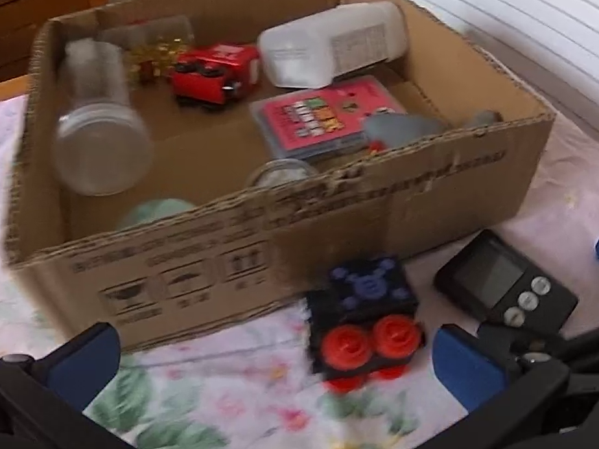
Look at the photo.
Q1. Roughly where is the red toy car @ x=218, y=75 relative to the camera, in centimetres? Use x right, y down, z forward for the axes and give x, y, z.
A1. [-3.7, -8.9, 30.1]

